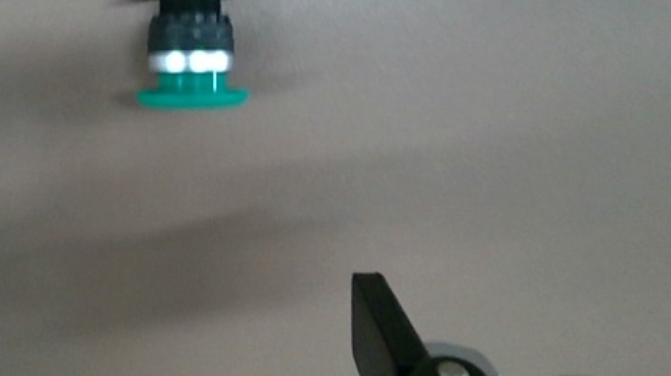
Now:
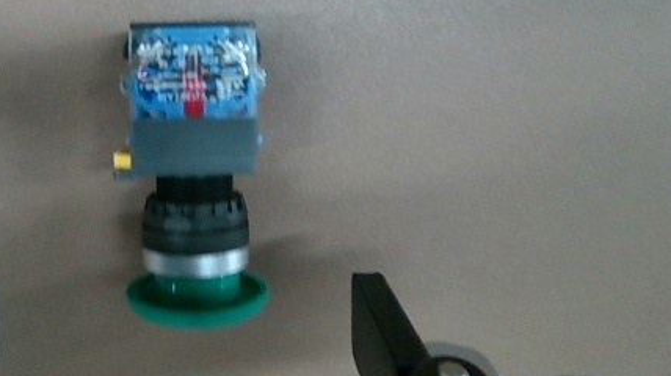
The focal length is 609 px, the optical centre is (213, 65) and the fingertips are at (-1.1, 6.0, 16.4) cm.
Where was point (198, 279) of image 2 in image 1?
[194, 73]
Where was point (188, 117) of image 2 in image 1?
out of view
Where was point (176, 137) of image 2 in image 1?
out of view
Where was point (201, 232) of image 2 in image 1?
[195, 35]
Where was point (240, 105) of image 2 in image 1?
out of view
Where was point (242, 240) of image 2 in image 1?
[228, 46]
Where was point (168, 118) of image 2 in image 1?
out of view
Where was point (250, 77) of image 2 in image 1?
out of view
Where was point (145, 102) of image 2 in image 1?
out of view
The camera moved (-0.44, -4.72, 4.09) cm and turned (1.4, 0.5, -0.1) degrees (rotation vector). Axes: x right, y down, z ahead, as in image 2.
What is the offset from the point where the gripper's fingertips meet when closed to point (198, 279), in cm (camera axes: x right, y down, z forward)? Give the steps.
In image 1: (194, 73)
Lens distortion: small
Without the rotation = (194, 73) rotated by (-1.4, -0.5, 0.1) degrees = (189, 88)
Shift in y = 88 - 279 = -191 px
Pixels from centre = 88 - 65 = 23 px
Depth = (focal length * move down - pixels from centre * move ahead) / shift = (609 * (-4.72) - 23 * 4.09) / (-191) = (-2874.48 - 94.07) / (-191) = -2968.55 / (-191) = 15.5 cm
Right of the camera = (x - centre x) * depth / focal length = (198 - 213) * 15.5 / 609 = -0.4 cm
Down from the camera = (y - centre y) * depth / focal length = (279 - 65) * 15.5 / 609 = 5.4 cm
Offset = (right, down, depth) - fingertips = (-0.4, 5.4, 15.5) - (-1.1, 6.0, 16.4) = (0.7, -0.6, -0.9) cm
Between the fingers? yes
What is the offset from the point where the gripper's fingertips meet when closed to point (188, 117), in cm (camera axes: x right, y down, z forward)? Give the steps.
In image 1: out of view, so can't triangulate
Estimated depth ~ 15.3 cm
Right of the camera = (x - centre x) * depth / focal length = (188 - 213) * 15.3 / 609 = -0.6 cm
Down from the camera = (y - centre y) * depth / focal length = (117 - 65) * 15.3 / 609 = 1.3 cm
Offset = (right, down, depth) - fingertips = (-0.6, 1.3, 15.3) - (-1.1, 6.0, 16.4) = (0.5, -4.7, -1.1) cm
Between the fingers? no
